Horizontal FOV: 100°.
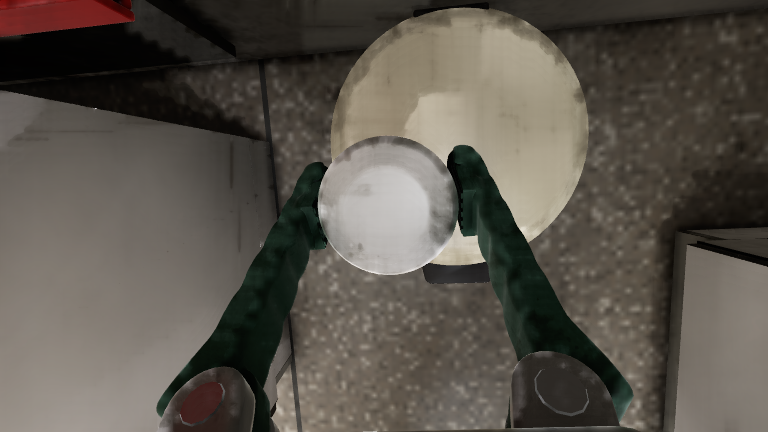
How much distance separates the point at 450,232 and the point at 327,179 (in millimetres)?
57

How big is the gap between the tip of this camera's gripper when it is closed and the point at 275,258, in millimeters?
80

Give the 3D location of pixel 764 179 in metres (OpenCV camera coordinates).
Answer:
(0.728, -0.070, 0.617)

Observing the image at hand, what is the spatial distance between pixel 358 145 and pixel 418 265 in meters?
0.06

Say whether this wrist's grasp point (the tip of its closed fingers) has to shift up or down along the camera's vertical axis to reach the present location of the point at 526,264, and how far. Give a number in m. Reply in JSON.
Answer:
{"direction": "down", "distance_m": 0.033}

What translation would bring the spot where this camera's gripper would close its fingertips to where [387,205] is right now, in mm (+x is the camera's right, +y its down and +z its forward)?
(-2, 14, -45)

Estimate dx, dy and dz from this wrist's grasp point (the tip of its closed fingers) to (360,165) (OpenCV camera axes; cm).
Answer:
(-1.3, -0.3, -4.6)

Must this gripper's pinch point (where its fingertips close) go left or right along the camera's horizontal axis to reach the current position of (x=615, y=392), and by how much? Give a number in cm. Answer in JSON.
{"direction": "right", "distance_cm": 4.3}

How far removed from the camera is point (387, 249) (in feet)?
0.44

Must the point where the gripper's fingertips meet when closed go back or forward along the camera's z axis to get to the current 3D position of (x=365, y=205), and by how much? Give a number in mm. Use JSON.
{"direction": "back", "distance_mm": 44}

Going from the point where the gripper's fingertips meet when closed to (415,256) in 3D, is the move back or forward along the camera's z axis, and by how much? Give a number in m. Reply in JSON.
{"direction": "back", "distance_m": 0.040}

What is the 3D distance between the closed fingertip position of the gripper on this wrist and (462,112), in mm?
145

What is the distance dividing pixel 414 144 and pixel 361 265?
5.6 cm

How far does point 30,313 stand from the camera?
25.7 centimetres

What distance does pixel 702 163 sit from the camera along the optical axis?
0.62 m

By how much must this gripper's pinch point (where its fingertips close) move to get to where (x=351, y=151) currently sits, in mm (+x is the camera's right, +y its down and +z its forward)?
(-17, -9, -43)

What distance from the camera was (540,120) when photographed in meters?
0.28

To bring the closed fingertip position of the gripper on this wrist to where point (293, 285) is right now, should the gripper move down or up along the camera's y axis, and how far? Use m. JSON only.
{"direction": "down", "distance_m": 0.045}

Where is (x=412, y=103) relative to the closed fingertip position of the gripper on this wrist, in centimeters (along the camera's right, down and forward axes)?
(2.2, -8.2, 11.2)

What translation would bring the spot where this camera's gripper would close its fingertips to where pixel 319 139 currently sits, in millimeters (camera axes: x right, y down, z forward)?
(-141, -145, 511)
